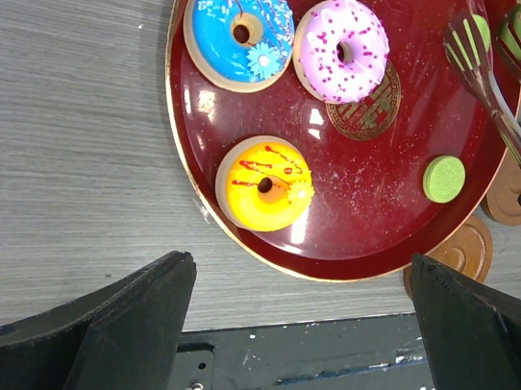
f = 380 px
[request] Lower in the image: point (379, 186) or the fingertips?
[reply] The fingertips.
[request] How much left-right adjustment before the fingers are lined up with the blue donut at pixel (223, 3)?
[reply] Left: 1.7 inches.
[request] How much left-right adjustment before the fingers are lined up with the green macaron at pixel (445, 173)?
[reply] Right: 5.1 inches.
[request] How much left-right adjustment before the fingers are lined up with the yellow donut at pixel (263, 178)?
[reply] Left: 1.0 inches.
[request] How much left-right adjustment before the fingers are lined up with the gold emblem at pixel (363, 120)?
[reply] Right: 2.0 inches.
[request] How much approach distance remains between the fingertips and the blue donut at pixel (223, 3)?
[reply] 5.8 inches.
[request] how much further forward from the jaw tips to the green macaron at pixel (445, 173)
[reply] 6.6 inches.
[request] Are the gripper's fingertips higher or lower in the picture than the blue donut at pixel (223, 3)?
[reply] Lower.
